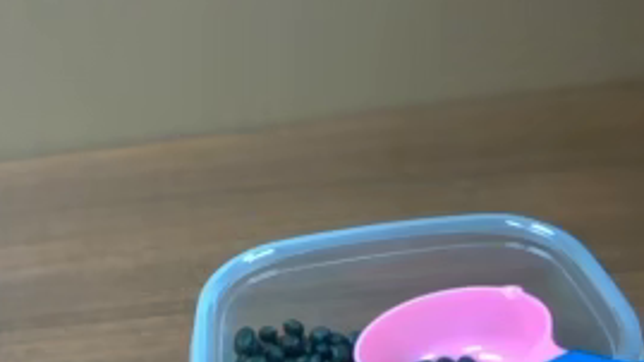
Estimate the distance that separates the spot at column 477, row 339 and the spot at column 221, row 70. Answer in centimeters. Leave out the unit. 35.5
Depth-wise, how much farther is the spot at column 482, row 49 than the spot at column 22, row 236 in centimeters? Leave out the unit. 10.9
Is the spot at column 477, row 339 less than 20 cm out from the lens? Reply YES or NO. NO
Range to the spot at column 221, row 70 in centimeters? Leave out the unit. 61.2
